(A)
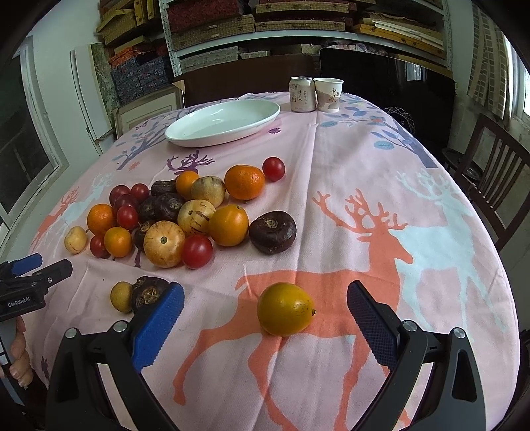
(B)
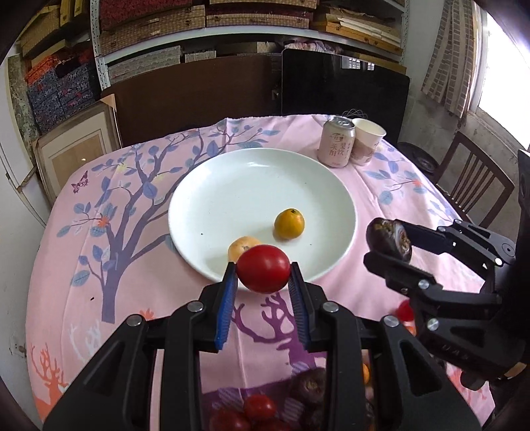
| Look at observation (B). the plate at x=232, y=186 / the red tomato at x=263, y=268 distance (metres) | 0.24 |
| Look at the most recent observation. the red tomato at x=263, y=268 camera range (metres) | 0.11 |
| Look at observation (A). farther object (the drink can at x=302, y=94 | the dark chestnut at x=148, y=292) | drink can |
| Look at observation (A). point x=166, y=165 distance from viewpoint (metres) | 0.33 |
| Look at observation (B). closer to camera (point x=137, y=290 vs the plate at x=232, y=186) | point x=137, y=290 |
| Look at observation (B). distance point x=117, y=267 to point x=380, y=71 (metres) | 1.47 |
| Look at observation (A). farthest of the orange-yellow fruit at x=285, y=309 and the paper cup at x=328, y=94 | paper cup |
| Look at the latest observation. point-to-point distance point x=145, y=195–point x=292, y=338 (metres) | 0.32 |
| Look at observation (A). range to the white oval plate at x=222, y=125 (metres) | 0.42 |
